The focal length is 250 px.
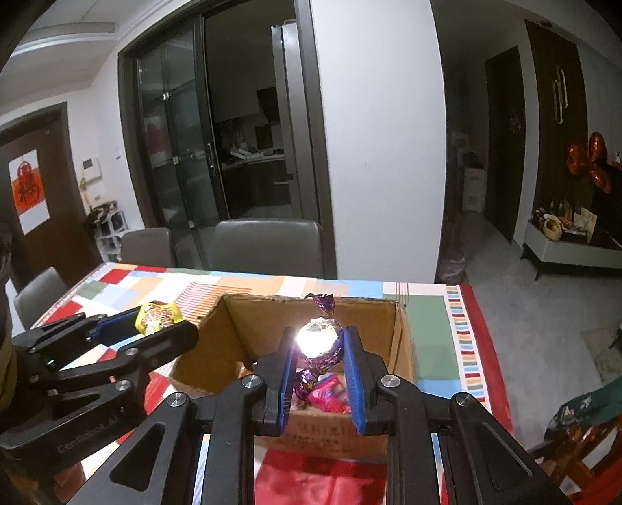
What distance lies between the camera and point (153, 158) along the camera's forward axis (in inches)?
62.37

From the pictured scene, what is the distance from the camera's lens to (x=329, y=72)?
0.978 metres

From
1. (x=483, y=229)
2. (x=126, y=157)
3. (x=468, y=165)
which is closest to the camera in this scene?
(x=126, y=157)

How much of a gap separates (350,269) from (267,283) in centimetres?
94.0

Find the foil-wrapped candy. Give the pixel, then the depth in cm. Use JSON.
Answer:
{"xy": [320, 340], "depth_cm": 11.3}

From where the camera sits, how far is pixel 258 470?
0.732 feet

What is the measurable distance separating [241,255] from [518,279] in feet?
6.742

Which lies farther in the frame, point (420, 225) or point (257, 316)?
point (420, 225)

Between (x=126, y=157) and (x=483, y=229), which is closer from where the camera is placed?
(x=126, y=157)

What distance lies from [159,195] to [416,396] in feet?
7.071

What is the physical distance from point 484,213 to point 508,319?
6.749 ft

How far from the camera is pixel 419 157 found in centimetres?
107.0

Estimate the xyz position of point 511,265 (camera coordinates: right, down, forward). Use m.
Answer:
(1.766, 0.088, 1.694)

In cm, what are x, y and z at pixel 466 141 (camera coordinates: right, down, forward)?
(212.6, -157.0, 274.6)

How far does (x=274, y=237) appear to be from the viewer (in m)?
0.693

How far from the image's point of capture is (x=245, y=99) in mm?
3073

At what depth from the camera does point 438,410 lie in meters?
0.059

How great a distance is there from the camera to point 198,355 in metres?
0.254
